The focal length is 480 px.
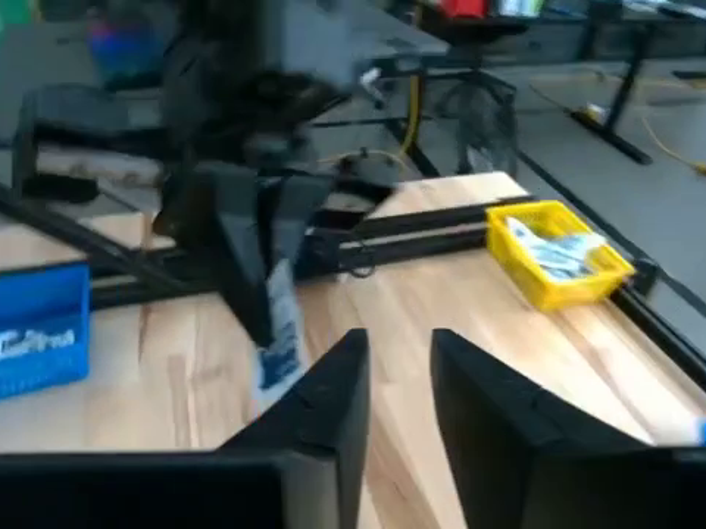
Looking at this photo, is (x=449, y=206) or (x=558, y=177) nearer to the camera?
(x=449, y=206)

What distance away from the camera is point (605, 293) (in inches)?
22.01

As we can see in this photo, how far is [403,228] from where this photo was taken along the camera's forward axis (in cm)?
65.0

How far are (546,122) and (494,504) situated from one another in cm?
352.2

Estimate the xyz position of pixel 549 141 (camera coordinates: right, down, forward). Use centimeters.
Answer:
(122.7, -76.8, 296.4)

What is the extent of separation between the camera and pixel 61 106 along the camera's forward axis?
18.2 centimetres

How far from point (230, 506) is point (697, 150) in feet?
12.080

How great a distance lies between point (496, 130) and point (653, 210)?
3.239 feet

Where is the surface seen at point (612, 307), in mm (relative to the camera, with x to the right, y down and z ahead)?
(313, 52, 569)

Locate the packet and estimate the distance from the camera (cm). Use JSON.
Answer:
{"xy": [280, 337], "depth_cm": 19.9}

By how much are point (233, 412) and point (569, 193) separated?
8.033 ft

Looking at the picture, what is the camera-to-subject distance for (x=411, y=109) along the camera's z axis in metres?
2.604

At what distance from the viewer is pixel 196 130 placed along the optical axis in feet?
0.704

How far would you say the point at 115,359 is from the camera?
1.544 ft

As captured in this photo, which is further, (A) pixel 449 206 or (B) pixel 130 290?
(A) pixel 449 206

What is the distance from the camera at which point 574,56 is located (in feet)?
14.037

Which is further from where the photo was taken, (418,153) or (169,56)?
(418,153)

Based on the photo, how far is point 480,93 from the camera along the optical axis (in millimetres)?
2135
